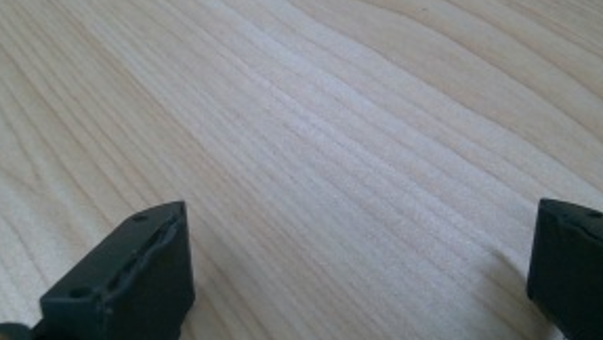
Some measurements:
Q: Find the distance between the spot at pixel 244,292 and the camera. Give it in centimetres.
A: 10.2 centimetres
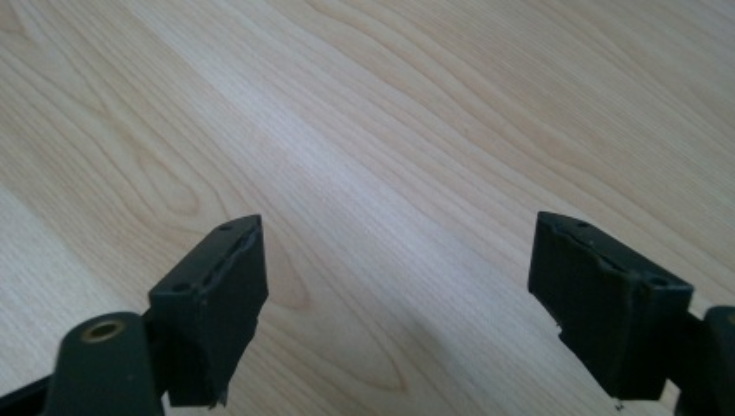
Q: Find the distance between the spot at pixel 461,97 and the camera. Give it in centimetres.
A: 17.8 centimetres
